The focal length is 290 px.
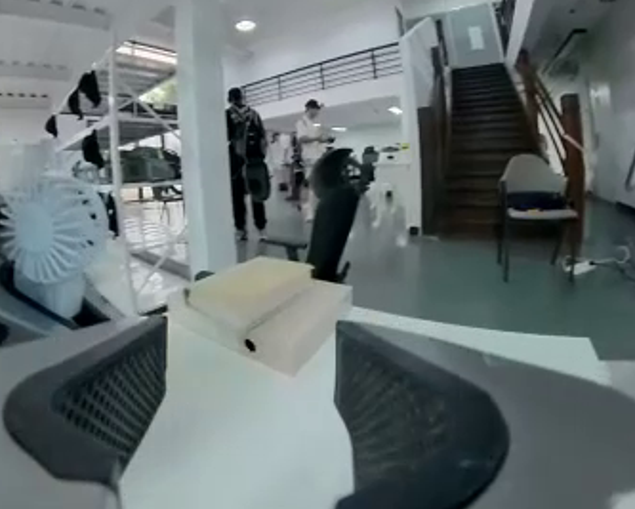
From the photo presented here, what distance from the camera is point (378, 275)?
2191 millimetres

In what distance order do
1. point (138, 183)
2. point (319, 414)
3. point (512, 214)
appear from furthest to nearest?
point (512, 214), point (138, 183), point (319, 414)

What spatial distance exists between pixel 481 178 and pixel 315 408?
366.8 cm

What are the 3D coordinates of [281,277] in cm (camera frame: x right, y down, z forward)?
(-6.7, 4.4, 54.8)

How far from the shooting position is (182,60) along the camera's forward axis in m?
1.394

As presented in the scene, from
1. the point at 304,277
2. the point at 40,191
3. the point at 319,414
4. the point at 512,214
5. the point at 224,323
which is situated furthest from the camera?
the point at 512,214

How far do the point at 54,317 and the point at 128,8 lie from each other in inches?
121.24

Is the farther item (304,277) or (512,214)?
(512,214)

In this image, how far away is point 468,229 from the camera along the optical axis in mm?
3015

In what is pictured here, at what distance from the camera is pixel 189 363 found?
17.88 inches

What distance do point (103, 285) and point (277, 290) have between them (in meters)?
2.269

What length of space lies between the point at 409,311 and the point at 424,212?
1.645m

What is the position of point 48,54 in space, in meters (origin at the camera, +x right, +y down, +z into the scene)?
(-3.582, -2.538, 2.145)

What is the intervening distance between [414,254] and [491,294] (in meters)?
0.905

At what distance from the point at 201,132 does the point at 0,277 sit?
1.675 meters

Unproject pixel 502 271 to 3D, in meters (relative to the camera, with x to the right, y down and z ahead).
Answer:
(1.335, 0.172, 2.029)

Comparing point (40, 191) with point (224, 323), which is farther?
point (224, 323)

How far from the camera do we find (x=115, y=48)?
1096 mm

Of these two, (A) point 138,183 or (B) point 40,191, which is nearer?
(B) point 40,191

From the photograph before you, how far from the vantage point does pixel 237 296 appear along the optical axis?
469 mm

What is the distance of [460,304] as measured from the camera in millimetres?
1690

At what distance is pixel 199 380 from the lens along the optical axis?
41.8 centimetres

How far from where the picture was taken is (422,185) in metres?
2.917
